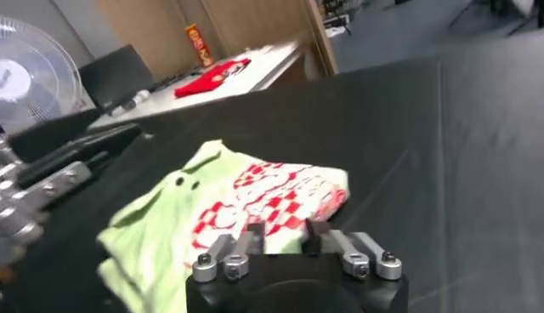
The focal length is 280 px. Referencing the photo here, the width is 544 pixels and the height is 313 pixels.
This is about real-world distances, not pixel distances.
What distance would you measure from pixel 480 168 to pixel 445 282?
0.118 meters

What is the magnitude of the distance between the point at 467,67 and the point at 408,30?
332.0 centimetres

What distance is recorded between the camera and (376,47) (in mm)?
3125

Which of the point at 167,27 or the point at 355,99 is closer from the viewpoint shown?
the point at 355,99

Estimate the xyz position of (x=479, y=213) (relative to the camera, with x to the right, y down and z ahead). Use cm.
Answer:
(15.9, 4.1, 21.3)

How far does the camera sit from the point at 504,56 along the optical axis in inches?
14.49

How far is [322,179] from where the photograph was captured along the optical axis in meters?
0.268

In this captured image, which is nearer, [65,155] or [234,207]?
[65,155]

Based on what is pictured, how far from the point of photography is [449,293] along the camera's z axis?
0.587 ft

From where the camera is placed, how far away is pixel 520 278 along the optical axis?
0.557ft

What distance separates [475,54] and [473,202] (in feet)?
0.960

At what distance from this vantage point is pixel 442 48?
2380mm

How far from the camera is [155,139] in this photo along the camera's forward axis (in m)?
0.742

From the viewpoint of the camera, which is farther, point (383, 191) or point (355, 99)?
point (355, 99)

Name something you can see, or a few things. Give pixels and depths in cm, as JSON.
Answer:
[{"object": "shirt", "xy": [230, 213], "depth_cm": 27.0}]

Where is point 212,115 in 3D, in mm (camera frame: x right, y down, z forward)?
(-157, -115, 712)

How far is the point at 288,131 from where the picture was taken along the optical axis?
18.12 inches

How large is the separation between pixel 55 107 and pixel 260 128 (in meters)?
0.749
